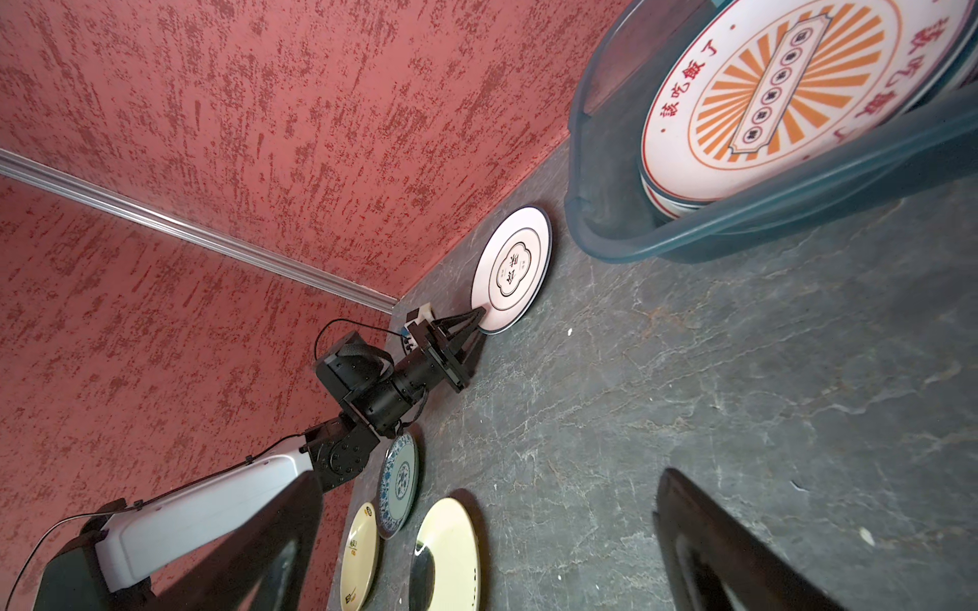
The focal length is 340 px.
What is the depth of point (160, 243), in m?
0.772
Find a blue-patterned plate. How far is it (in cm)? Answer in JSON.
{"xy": [399, 472], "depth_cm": 59.5}
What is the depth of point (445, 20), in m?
0.412
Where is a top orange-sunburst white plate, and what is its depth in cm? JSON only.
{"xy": [792, 75], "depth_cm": 22.1}
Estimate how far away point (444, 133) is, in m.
0.541
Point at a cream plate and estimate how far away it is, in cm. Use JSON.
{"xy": [514, 261], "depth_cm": 49.7}
